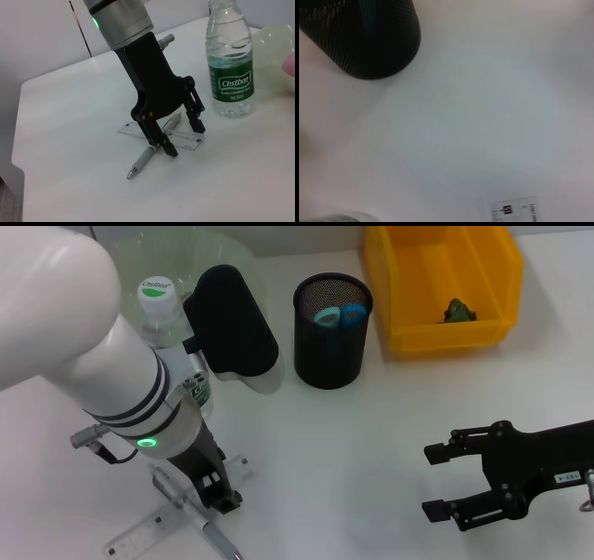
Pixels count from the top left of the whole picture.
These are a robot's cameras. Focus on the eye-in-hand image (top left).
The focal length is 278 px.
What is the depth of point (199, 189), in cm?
31.1
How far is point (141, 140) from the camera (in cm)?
41.4
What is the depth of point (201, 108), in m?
0.357
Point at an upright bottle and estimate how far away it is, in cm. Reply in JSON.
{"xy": [230, 60], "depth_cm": 35.6}
